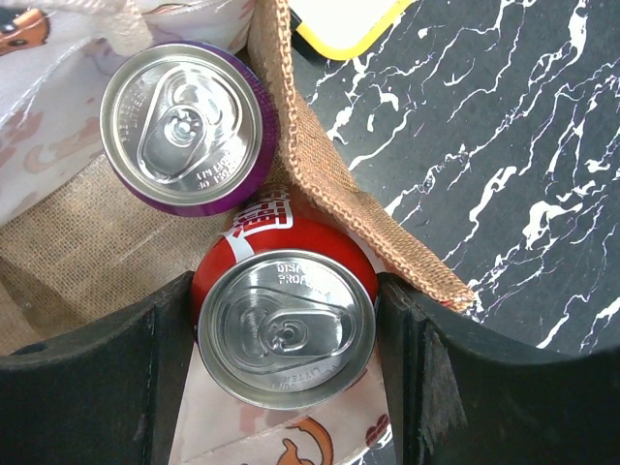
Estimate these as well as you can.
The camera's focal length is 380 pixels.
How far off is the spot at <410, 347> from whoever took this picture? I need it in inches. The spot at <410, 347> sits about 3.9 inches away.
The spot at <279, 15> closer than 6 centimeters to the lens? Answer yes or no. No.
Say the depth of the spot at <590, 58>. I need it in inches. Close to 11.0 inches.
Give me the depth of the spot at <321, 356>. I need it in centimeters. Looks like 11.5 centimeters.
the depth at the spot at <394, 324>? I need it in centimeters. Approximately 11.6 centimeters.
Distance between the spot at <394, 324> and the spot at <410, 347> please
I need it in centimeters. Looks like 1.6 centimeters.
